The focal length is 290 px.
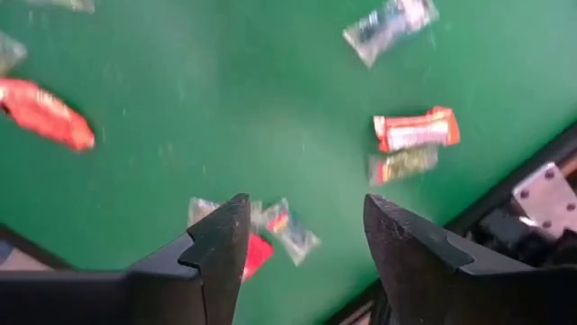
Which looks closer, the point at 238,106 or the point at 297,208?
the point at 238,106

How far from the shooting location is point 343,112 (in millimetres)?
282

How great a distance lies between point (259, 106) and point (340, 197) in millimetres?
127

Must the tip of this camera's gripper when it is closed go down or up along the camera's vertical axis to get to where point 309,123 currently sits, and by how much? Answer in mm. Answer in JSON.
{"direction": "up", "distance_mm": 55}

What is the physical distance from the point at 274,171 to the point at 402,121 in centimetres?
13.2

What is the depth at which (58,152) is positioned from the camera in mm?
273

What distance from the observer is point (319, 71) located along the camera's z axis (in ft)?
0.88

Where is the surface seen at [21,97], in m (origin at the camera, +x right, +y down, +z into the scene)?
(-0.221, -0.053, 0.241)

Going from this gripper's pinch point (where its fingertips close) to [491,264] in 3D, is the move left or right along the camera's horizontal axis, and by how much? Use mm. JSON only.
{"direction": "right", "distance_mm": 31}

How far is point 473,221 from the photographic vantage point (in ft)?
1.05

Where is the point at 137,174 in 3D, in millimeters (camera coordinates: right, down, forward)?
(-146, 13, 287)

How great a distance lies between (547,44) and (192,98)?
338 millimetres

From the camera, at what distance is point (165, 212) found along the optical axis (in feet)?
0.99

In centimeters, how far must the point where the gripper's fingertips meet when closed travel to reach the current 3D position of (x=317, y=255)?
24.3

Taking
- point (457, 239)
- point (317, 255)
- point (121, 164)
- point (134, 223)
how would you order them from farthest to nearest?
1. point (317, 255)
2. point (134, 223)
3. point (121, 164)
4. point (457, 239)

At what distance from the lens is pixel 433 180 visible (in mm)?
312

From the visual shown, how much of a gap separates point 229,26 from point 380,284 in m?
0.32

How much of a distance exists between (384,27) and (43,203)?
0.37m

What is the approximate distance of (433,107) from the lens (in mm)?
286

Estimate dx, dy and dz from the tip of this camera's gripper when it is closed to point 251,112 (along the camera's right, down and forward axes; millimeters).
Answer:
(-43, -64, 166)

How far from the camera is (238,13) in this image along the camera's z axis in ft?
0.81

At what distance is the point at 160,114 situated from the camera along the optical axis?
270mm

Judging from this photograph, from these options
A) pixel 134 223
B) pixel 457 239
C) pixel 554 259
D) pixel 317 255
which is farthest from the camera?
pixel 317 255

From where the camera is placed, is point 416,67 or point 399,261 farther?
point 416,67

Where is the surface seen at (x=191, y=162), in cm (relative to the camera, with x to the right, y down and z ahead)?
(-9.3, 0.2, 28.7)

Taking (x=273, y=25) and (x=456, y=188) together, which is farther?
(x=456, y=188)

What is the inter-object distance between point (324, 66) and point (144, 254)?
0.27 metres
